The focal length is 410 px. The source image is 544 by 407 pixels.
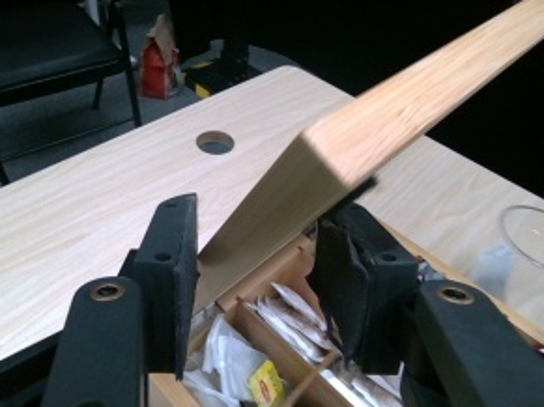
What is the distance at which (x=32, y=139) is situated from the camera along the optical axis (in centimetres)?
135.2

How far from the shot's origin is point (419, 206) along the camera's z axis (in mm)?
496

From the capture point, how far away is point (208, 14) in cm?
162.1

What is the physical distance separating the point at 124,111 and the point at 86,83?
0.509 meters

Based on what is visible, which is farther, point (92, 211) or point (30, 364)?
point (92, 211)

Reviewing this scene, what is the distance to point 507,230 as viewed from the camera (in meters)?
0.379

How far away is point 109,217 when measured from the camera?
40.8 cm

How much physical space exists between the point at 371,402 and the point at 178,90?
161.4 centimetres

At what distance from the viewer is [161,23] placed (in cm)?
149.4

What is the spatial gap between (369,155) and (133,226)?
0.375 meters

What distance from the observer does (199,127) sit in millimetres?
539

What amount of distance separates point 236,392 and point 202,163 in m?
0.306

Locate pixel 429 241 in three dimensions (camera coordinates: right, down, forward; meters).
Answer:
(0.168, 0.042, 0.460)

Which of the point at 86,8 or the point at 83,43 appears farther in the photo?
the point at 86,8

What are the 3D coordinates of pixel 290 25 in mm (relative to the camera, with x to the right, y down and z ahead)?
(65, -668, 1542)

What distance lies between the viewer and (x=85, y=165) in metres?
0.456

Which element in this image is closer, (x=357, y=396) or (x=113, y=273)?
(x=357, y=396)

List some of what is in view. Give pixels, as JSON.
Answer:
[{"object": "lid", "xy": [434, 88]}]
